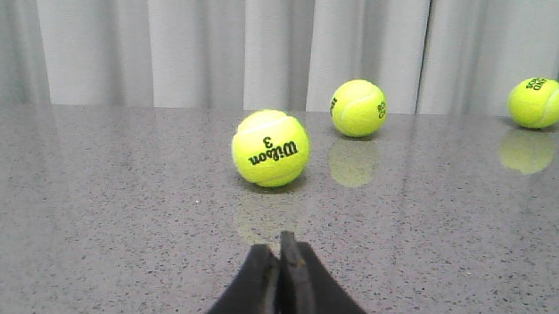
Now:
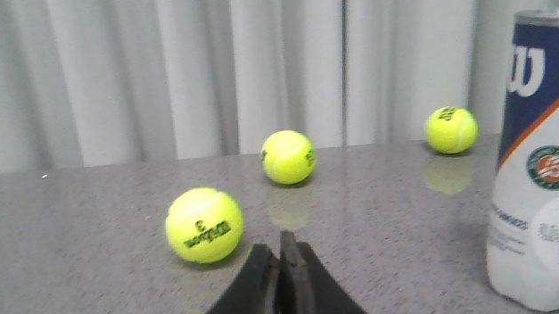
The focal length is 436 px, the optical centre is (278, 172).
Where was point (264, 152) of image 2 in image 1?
[333, 101]
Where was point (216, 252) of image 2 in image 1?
[279, 174]
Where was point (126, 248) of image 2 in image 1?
[189, 169]
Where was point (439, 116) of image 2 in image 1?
[527, 85]
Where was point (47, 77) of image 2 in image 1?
[131, 13]
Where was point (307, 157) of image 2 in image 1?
[379, 108]
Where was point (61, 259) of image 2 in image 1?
[128, 170]
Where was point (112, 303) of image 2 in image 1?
[174, 207]
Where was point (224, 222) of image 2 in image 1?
[292, 143]
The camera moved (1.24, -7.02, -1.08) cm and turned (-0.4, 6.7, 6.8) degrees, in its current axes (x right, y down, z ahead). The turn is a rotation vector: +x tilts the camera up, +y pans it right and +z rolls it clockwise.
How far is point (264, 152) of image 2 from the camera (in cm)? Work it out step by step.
Same point in image 1: (333, 101)
Lens distortion: small
Without the rotation = (333, 101) rotated by (0.4, -6.7, -6.8) degrees = (273, 95)
Disparity in y = 95 - 152 = -57 px
Pixels from centre = 95 - 172 = -77 px
Depth = (focal length · move down - pixels from centre · move ahead) / disparity = (436 · (-7.02) - (-77) · (-1.08)) / (-57) = (-3060.72 - 83.16) / (-57) = -3143.88 / (-57) = 55.2 cm
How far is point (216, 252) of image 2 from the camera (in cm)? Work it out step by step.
Same point in image 1: (279, 174)
Lens distortion: small
Without the rotation = (279, 174) rotated by (0.4, -6.7, -6.8) degrees = (228, 174)
Disparity in y = 174 - 252 = -78 px
Pixels from centre = 174 - 172 = 2 px
Depth = (focal length · move down - pixels from centre · move ahead) / disparity = (436 · (-7.02) - 2 · (-1.08)) / (-78) = (-3060.72 - (-2.16)) / (-78) = -3058.56 / (-78) = 39.2 cm
